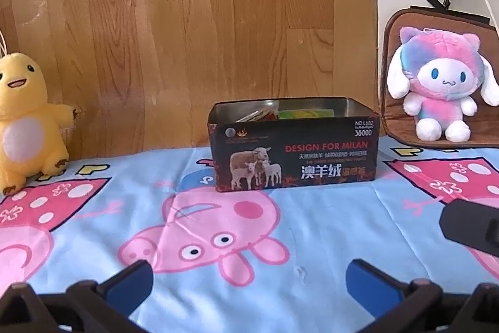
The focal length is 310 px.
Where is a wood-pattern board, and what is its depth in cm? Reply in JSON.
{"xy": [184, 30], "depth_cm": 46.8}
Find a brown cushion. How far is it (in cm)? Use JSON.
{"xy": [495, 121], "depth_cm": 54.1}
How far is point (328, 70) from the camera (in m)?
0.521
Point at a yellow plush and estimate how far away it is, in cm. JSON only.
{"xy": [21, 121], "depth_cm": 36.3}
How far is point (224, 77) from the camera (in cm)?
51.8
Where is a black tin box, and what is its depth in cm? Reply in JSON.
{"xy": [295, 146], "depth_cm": 33.9}
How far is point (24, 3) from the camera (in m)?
0.382
